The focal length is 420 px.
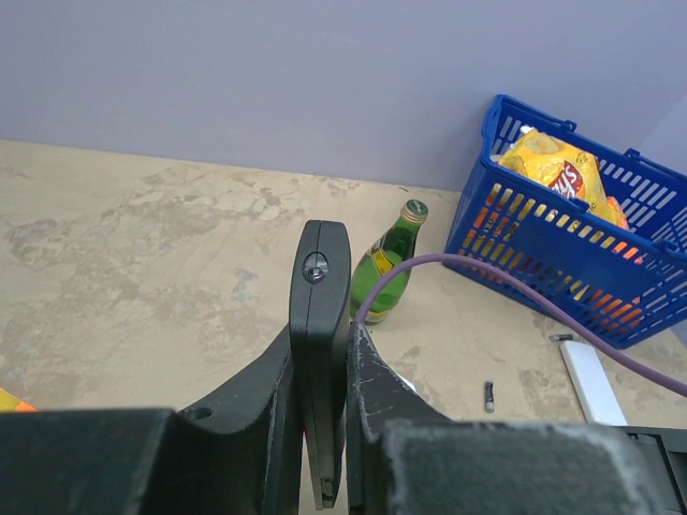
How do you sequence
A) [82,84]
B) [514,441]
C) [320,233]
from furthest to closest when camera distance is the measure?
[82,84], [320,233], [514,441]

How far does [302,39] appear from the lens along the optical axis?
0.59m

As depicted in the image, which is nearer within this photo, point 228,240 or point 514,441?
point 514,441

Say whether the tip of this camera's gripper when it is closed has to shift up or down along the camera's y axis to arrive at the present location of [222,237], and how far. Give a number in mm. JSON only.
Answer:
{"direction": "up", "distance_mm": 57}

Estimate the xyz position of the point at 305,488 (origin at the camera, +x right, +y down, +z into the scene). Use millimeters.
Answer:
(-44, 221, 403)

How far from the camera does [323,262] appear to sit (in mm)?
95

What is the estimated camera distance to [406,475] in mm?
30

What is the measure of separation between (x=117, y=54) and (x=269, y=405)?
64.3cm

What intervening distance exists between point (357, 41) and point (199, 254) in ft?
1.26

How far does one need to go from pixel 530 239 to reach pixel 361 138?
0.33 m

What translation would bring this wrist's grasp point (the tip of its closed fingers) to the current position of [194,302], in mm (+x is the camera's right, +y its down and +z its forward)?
(-181, 26, 359)

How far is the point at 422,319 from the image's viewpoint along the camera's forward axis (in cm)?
59.4

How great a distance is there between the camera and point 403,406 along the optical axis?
7.7 cm

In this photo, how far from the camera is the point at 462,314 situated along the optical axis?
0.62m

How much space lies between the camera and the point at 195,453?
1.72 inches

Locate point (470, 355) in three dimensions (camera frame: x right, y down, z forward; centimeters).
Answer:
(16.5, 13.0, 57.4)

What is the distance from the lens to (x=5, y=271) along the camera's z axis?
463 millimetres

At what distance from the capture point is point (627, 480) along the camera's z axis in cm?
3.0

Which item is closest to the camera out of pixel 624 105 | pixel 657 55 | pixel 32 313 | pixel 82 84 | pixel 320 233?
pixel 320 233

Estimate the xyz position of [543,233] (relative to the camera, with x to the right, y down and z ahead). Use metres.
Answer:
(0.267, -0.038, 0.575)

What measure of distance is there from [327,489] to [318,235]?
120 millimetres

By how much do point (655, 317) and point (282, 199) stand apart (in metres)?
0.59

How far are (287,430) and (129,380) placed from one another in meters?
0.41

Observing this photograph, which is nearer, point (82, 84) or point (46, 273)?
point (46, 273)

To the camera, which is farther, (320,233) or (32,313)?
(32,313)

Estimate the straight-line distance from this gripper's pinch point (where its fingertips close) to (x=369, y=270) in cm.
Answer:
35.1

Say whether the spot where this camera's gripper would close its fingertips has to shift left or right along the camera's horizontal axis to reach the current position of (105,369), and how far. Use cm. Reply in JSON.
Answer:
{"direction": "left", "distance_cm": 24.1}
